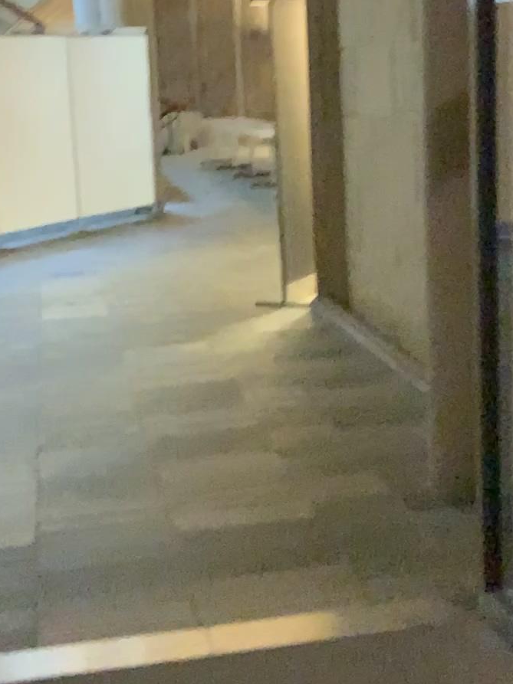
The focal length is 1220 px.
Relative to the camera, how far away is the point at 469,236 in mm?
3803

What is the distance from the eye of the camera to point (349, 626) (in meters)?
3.43

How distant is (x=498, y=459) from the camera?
3.44 m

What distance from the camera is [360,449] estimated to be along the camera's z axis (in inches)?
193

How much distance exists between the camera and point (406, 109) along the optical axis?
4894mm

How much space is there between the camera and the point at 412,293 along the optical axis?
4844 mm

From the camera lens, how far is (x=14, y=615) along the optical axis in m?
3.57

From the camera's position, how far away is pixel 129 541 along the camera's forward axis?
13.4ft
